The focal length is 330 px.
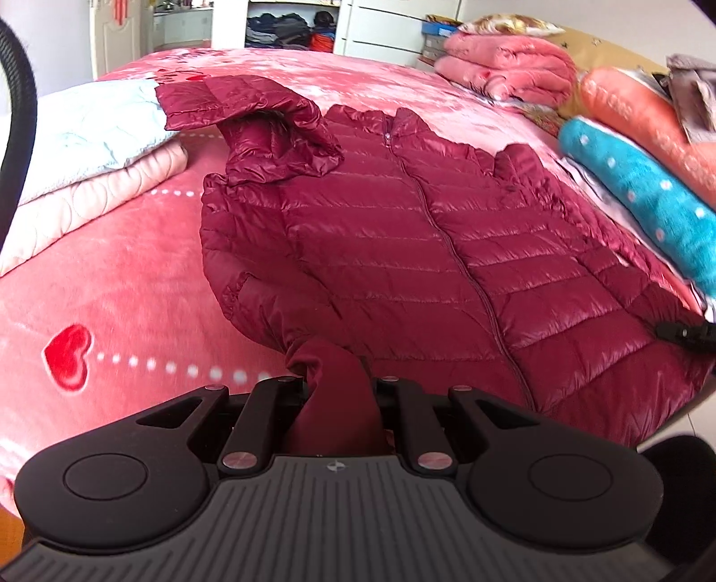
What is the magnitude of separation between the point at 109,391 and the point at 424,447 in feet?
0.706

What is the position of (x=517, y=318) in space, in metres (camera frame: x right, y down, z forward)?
(0.150, 0.029, 0.254)

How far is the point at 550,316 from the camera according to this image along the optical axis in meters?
0.259

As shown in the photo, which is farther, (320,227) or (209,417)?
(320,227)

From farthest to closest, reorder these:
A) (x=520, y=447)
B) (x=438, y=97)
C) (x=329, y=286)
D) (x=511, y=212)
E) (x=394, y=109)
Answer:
(x=438, y=97), (x=394, y=109), (x=511, y=212), (x=329, y=286), (x=520, y=447)

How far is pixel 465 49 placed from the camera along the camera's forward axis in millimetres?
1123

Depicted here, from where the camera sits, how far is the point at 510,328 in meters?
0.247

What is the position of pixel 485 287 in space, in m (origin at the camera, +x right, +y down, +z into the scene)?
(0.131, 0.003, 0.281)

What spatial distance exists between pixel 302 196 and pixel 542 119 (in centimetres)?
110.3

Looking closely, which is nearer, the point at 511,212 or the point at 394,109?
the point at 511,212

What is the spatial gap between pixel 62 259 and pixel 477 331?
0.388m

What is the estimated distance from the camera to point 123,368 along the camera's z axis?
195 mm

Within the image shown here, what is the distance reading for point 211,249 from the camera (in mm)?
253

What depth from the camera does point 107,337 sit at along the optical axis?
0.678 ft

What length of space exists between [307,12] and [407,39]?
2.521ft

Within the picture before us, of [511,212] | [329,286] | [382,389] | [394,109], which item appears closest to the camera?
[382,389]

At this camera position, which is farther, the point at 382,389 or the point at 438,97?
the point at 438,97

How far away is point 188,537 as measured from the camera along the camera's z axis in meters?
0.038

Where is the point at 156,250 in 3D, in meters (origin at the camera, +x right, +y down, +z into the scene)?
(-0.171, -0.031, 0.276)

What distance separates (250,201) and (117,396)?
0.733ft

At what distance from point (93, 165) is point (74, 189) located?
0.034 metres

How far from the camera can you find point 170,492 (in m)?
0.046

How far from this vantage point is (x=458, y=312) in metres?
0.256
